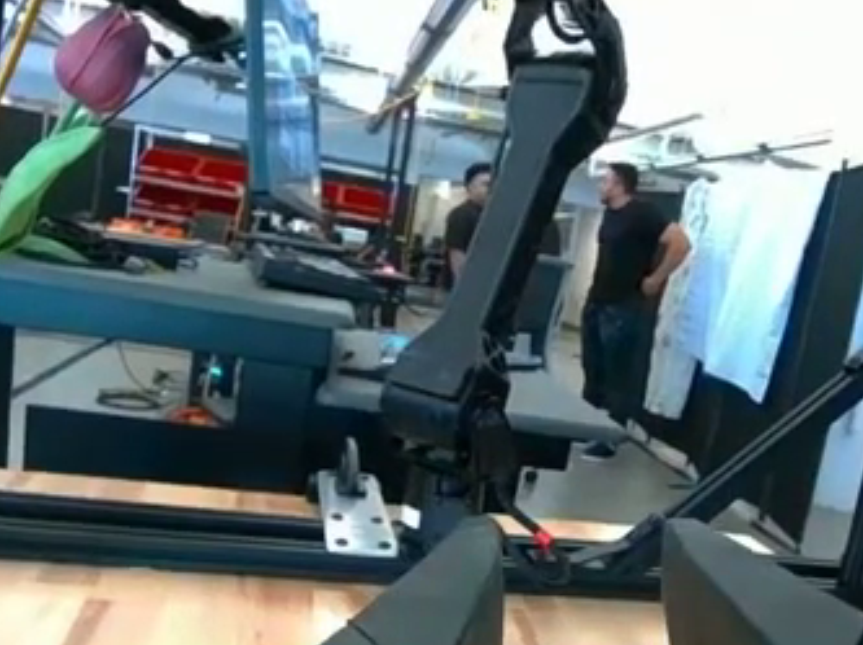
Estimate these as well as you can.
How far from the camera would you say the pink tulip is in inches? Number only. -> 14.4
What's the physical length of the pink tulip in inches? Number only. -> 1.8
